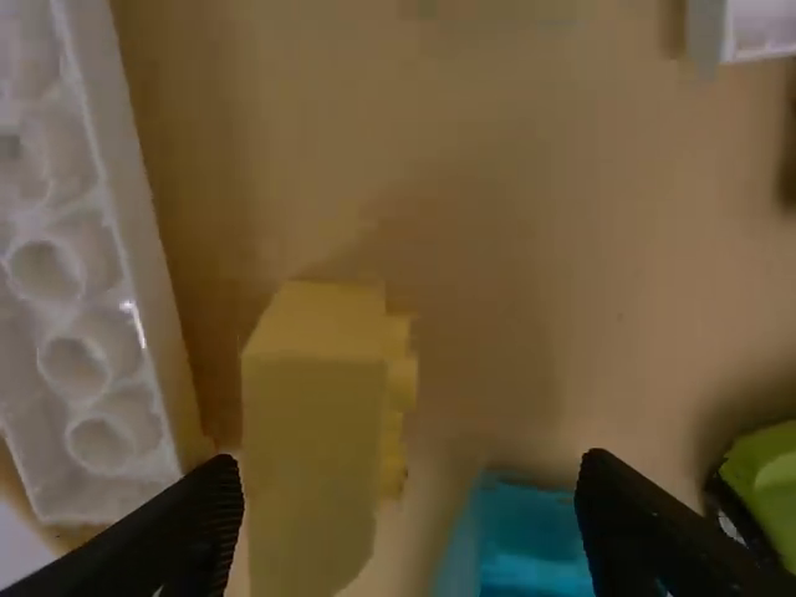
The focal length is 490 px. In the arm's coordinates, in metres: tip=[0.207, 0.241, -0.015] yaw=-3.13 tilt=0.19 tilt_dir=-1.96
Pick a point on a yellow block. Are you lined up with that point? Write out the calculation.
Yellow block: pixel (314, 435)
Going straight down, the gripper lands at: (406, 441)
Gap right in the picture ≈ -0.016 m
Gap up in the picture ≈ 0.020 m
Picture right, in the arm's axes = (cos(yaw), sin(yaw)) = (cos(-3.13), sin(-3.13)) = (-1.000, -0.012)
Picture up, in the arm's axes = (-sin(yaw), cos(yaw)) = (0.012, -1.000)
Move = gap right × picture right + gap up × picture up = -0.016 × (-1.000, -0.012) + 0.020 × (0.012, -1.000) = (0.016, -0.020) m
Goal = tip + move = (0.207, 0.241) + (0.016, -0.020) = (0.223, 0.221) m
Length of the move = √(0.016² + (-0.020)²) = 0.026 m
Lined up (within 0.02 m)? 0.026 ≥ 0.02, so no
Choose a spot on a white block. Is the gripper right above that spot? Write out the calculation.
White block: pixel (105, 285)
Going straight down, the gripper lands at: (406, 441)
Gap right in the picture ≈ -0.052 m
Gap up in the picture ≈ 0.040 m
Picture right, in the arm's axes = (cos(yaw), sin(yaw)) = (cos(-3.13), sin(-3.13)) = (-1.000, -0.012)
Picture up, in the arm's axes = (-sin(yaw), cos(yaw)) = (0.012, -1.000)
Move = gap right × picture right + gap up × picture up = -0.052 × (-1.000, -0.012) + 0.040 × (0.012, -1.000) = (0.052, -0.039) m
Goal = tip + move = (0.207, 0.241) + (0.052, -0.039) = (0.259, 0.202) m
Length of the move = √(0.052² + (-0.039)²) = 0.065 m
Lined up (within 0.02 m)? 0.065 ≥ 0.02, so no
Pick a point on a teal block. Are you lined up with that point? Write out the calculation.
Teal block: pixel (530, 542)
Going straight down, the gripper lands at: (406, 441)
Gap right in the picture ≈ 0.025 m
Gap up in the picture ≈ -0.016 m
Picture right, in the arm's axes = (cos(yaw), sin(yaw)) = (cos(-3.13), sin(-3.13)) = (-1.000, -0.012)
Picture up, in the arm's axes = (-sin(yaw), cos(yaw)) = (0.012, -1.000)
Move = gap right × picture right + gap up × picture up = 0.025 × (-1.000, -0.012) + (-0.016) × (0.012, -1.000) = (-0.025, 0.016) m
Goal = tip + move = (0.207, 0.241) + (-0.025, 0.016) = (0.182, 0.257) m
Length of the move = √((-0.025)² + 0.016²) = 0.030 m
Lined up (within 0.02 m)? 0.030 ≥ 0.02, so no
